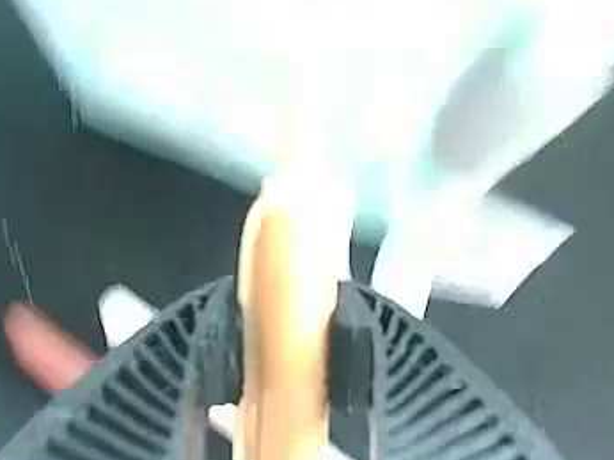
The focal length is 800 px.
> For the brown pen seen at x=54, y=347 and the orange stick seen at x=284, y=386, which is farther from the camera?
the brown pen
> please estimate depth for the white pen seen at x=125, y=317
10.5 inches
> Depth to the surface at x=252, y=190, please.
11.2 inches
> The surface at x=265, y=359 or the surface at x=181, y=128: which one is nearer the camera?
the surface at x=265, y=359
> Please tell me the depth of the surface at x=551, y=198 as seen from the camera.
12.1 inches
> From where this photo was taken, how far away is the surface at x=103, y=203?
10.8 inches
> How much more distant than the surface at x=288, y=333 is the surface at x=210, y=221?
5.9 inches
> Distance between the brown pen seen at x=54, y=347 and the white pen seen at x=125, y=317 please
0.9 inches
